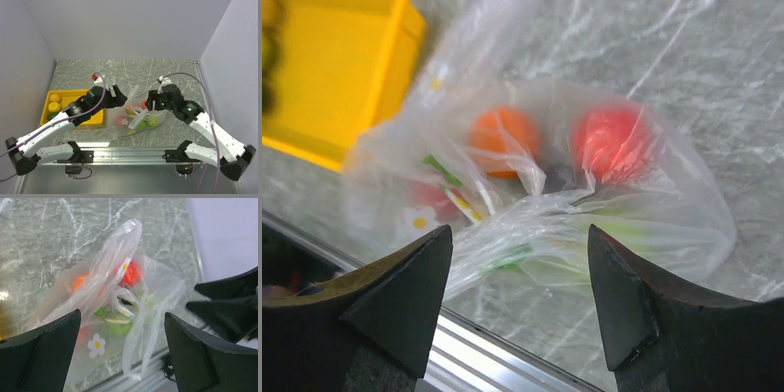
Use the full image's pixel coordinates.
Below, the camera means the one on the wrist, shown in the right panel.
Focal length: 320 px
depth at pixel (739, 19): 32.2 cm
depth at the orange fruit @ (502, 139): 32.5 cm
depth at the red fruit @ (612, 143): 31.3 cm
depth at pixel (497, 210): 26.8 cm
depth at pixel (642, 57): 35.0 cm
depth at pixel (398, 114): 43.4 cm
